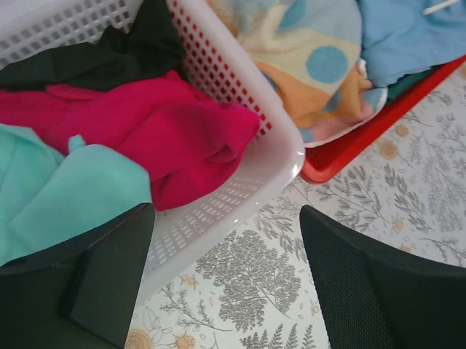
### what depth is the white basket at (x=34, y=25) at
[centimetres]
25.3

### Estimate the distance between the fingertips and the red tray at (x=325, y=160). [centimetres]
19.6

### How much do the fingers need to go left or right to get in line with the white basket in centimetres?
left by 17.3

